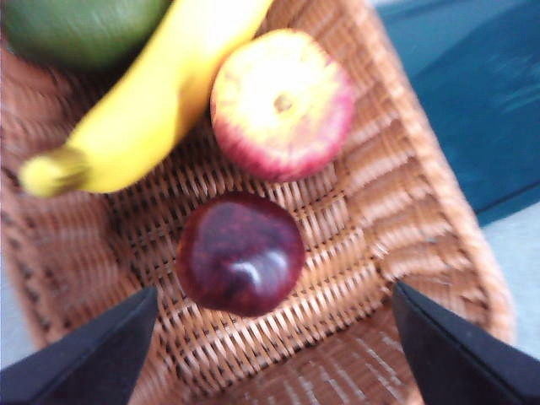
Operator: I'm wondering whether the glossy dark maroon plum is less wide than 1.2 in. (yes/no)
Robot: No
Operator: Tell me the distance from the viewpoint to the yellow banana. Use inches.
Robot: 7.1
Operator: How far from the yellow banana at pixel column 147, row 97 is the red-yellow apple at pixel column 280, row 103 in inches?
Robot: 2.5
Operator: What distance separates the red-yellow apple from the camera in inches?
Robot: 6.7
